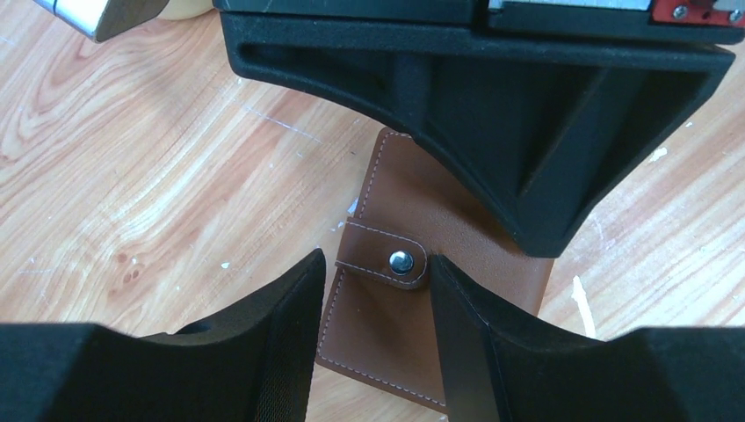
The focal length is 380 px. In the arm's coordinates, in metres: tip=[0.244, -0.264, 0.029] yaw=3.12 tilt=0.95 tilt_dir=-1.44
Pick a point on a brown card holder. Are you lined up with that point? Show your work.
Brown card holder: pixel (420, 215)
Where the gripper would land if lowered vertically: (379, 261)
Offset right in the picture ≈ 0.016 m
Offset up in the picture ≈ 0.019 m
Picture right, in the arm's axes = (cos(yaw), sin(yaw)) = (cos(3.12), sin(3.12)) = (-1.000, 0.022)
Picture up, in the arm's axes = (-sin(yaw), cos(yaw)) = (-0.022, -1.000)
Move = offset right × picture right + offset up × picture up = 0.016 × (-1.000, 0.022) + 0.019 × (-0.022, -1.000) = (-0.016, -0.019) m
Target = tip + move = (0.244, -0.264) + (-0.016, -0.019) = (0.228, -0.283) m
Length of the move = √((-0.016)² + (-0.019)²) = 0.025 m
Lined up (within 0.02 m)? 0.025 ≥ 0.02, so no
